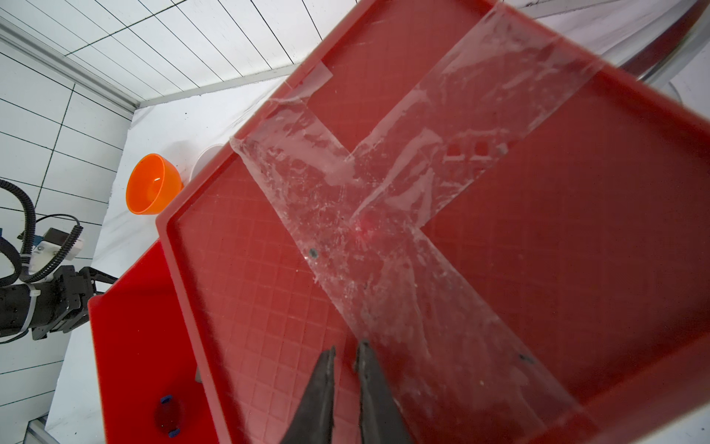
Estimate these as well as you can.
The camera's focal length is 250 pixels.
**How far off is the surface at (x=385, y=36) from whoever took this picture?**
Approximately 13.5 centimeters.

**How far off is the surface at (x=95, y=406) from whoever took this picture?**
Approximately 46.4 centimeters.

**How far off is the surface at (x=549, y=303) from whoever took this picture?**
Approximately 8.3 centimeters.

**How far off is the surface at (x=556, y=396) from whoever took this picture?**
Approximately 7.7 centimeters.

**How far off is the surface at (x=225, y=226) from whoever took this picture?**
Approximately 14.3 centimeters.

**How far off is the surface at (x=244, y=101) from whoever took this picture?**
Approximately 51.3 centimeters.

